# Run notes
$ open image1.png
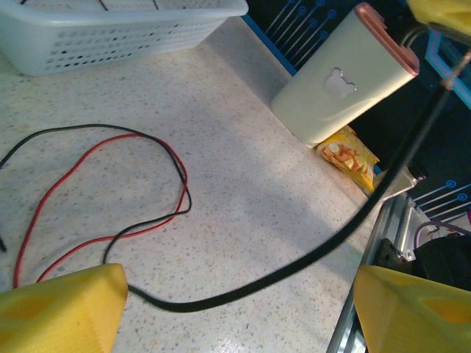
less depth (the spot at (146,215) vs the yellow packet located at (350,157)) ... the spot at (146,215)
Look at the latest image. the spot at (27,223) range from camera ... 233 millimetres
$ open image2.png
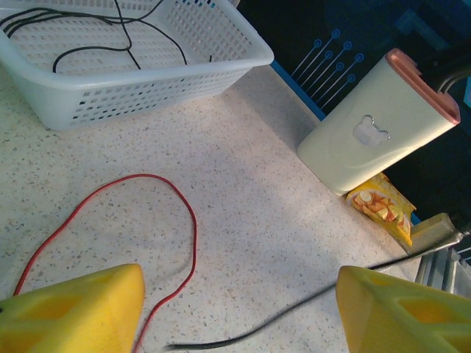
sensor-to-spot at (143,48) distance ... 445 millimetres
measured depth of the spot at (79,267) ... 242 millimetres
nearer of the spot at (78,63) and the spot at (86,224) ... the spot at (86,224)
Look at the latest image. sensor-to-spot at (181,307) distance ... 265 millimetres
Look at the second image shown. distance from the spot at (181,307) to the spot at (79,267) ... 96 millimetres
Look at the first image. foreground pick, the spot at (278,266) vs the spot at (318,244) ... the spot at (278,266)
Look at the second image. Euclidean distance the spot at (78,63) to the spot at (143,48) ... 116 millimetres
